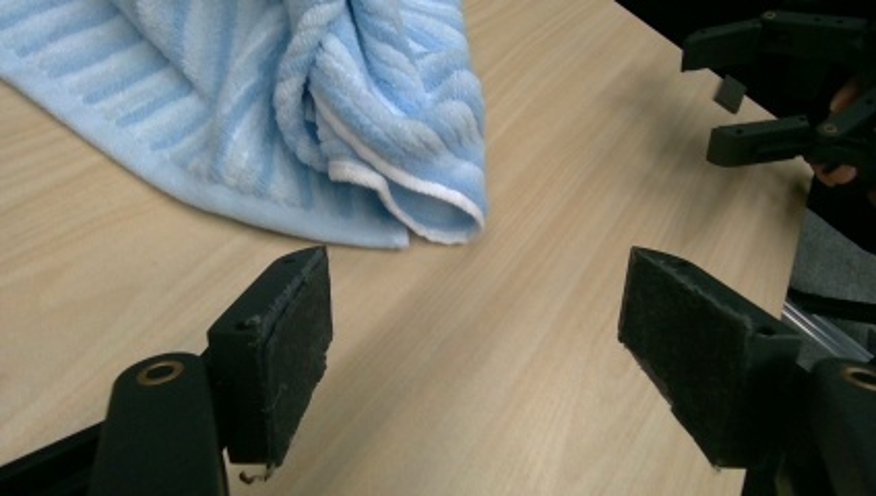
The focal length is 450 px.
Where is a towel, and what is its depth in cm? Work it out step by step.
Location: (290, 108)
Edges: (69, 124), (482, 124)
Size in the image = 482 - 69 = 413 px
True size ≈ 17.0 cm
Distance = focal length × true size / size in the image = 450 × 17.0 / 413 = 18.5 cm
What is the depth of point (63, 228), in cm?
16.3
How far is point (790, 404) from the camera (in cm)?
6.8
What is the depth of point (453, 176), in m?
0.189
